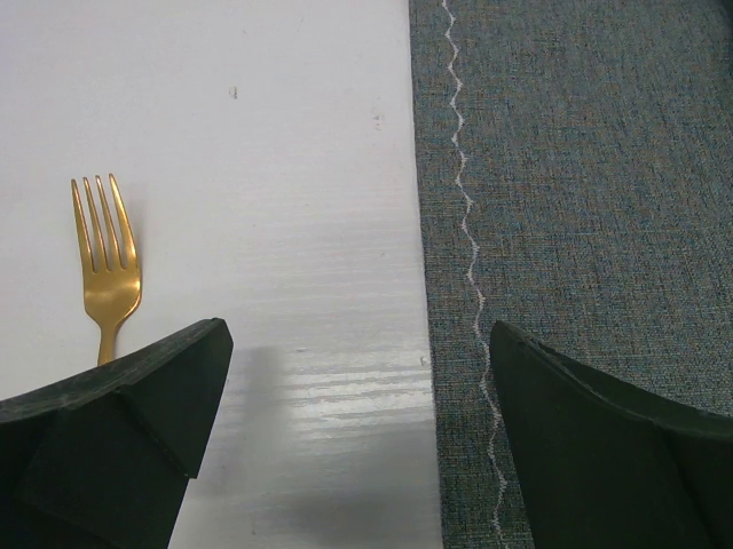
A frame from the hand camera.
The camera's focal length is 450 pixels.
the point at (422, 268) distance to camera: 7.7 inches
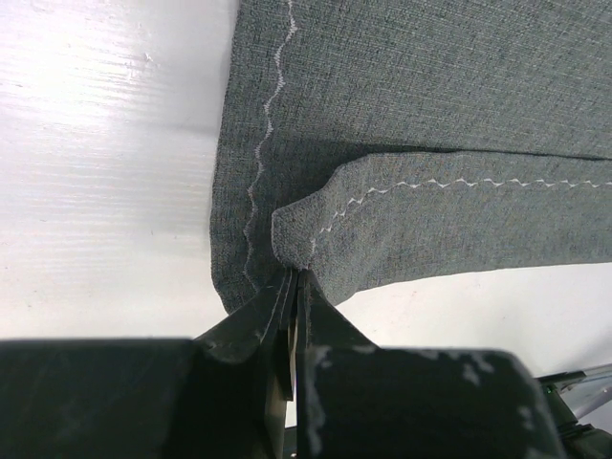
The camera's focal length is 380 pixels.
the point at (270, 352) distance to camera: 2.7 inches
